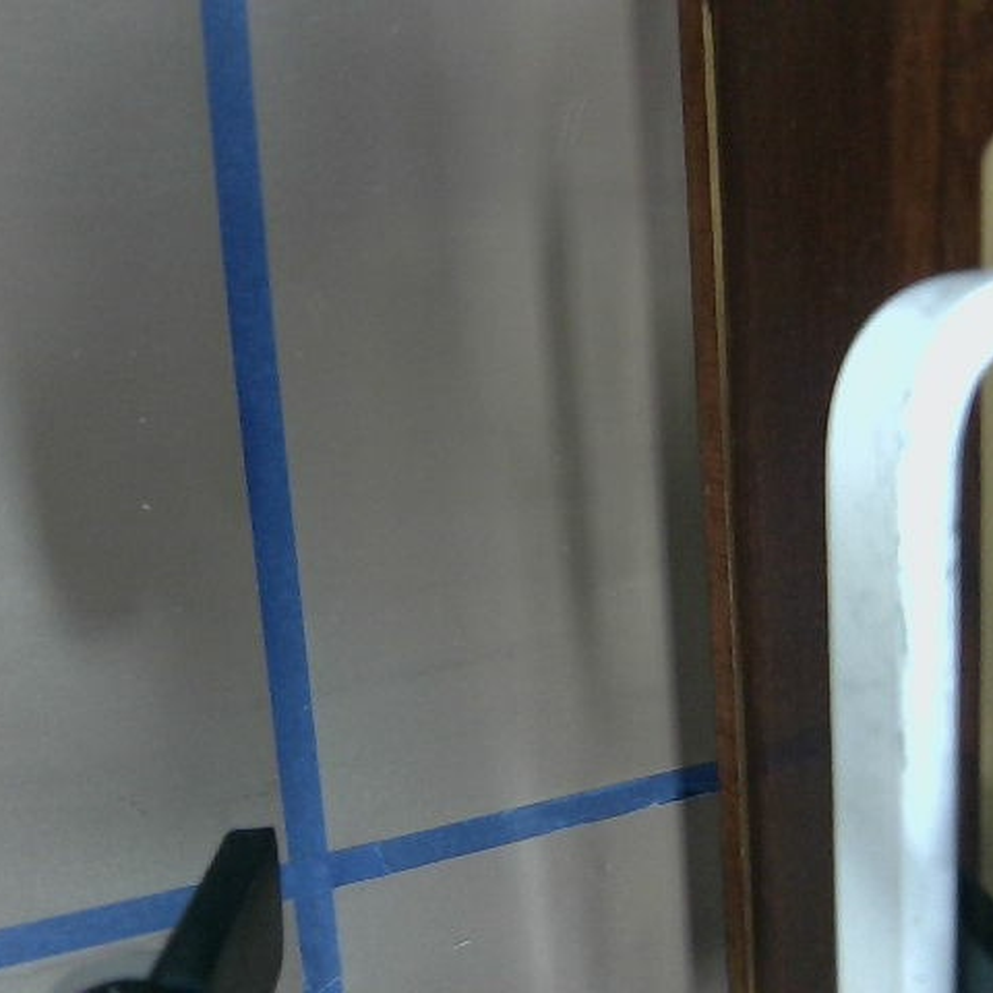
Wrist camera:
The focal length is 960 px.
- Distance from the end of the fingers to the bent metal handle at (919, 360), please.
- Approx. 3.7 inches
